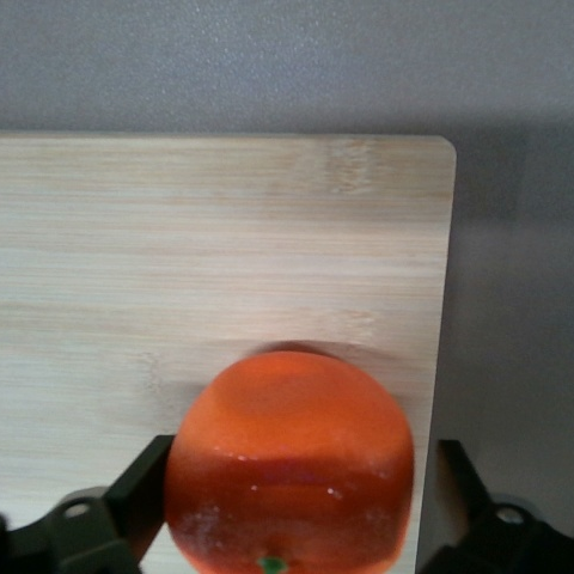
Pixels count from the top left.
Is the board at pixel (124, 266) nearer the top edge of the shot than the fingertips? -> Yes
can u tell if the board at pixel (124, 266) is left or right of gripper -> Left
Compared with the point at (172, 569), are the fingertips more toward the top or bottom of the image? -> Top
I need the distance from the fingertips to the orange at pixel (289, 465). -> 49 mm
